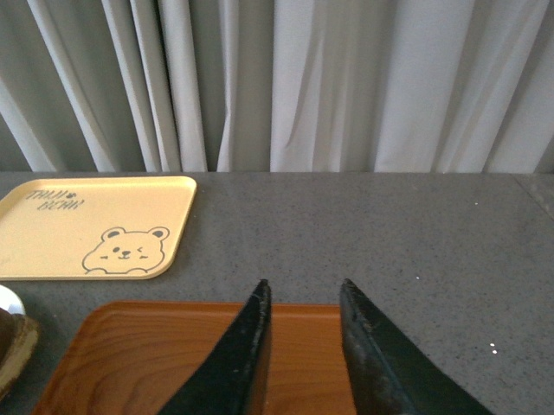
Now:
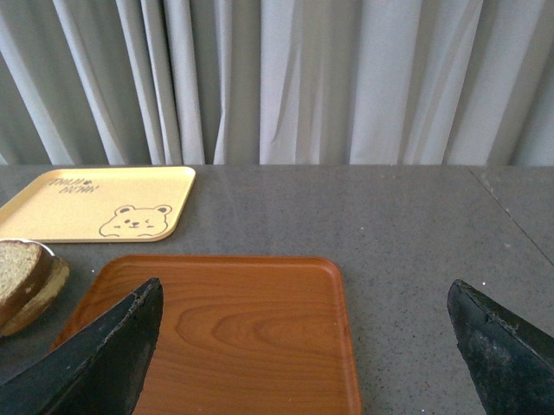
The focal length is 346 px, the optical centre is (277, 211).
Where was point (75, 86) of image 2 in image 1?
[53, 82]
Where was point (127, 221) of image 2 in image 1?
[116, 250]
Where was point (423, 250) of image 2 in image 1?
[476, 291]
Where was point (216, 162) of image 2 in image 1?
[221, 169]
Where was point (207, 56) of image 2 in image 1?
[208, 46]
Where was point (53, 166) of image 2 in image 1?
[32, 174]
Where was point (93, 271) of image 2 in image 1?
[73, 321]
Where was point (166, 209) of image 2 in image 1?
[163, 233]
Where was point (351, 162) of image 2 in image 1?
[377, 170]
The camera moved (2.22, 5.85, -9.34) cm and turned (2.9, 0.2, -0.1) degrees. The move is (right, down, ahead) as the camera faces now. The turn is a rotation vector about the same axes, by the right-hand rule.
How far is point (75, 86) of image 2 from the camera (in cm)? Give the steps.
Same point in image 1: (53, 82)
Lens distortion: small
Without the rotation = (53, 82) rotated by (-2.9, -0.2, 0.1) degrees = (55, 101)
Disparity in x = 55 - 75 = -20 px
Pixels from centre = 55 - 277 = -222 px
Depth = (focal length × move right - pixels from centre × move ahead) / disparity = (346 × 2.22 - (-222) × (-9.34)) / (-20) = (768.12 - 2073.48) / (-20) = -1305.36 / (-20) = 65.3 cm
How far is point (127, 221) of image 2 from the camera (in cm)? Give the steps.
Same point in image 1: (116, 250)
Lens distortion: small
Without the rotation = (116, 250) rotated by (-2.9, -0.2, 0.1) degrees = (113, 268)
Disparity in y = 268 - 221 = 47 px
Pixels from centre = 268 - 211 = 57 px
Depth = (focal length × move down - pixels from centre × move ahead) / disparity = (346 × 5.85 - 57 × (-9.34)) / 47 = (2024.1 - (-532.38)) / 47 = 2556.48 / 47 = 54.4 cm
